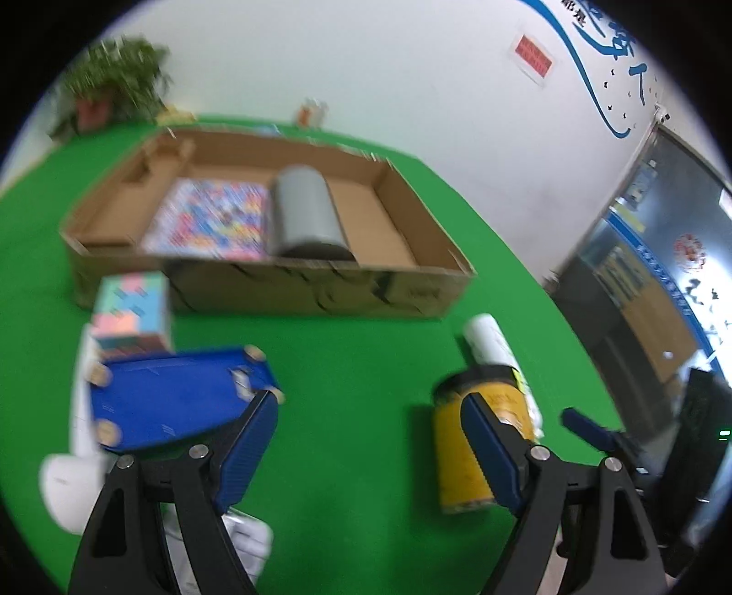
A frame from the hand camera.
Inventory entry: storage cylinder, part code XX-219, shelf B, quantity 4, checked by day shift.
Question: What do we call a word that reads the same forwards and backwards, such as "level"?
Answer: A word that reads the same in both directions is called a palindrome.

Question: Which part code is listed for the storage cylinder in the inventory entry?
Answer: The storage cylinder's part code is XX-219.

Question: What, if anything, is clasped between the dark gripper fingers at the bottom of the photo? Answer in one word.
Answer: Nothing

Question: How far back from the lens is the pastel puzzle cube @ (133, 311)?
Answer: 15.0 centimetres.

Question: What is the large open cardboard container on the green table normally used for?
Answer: Storing or carrying things

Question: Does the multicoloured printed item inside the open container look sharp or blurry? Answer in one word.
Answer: Blurry

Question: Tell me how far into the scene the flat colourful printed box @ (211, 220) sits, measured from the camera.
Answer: 25.9 centimetres.

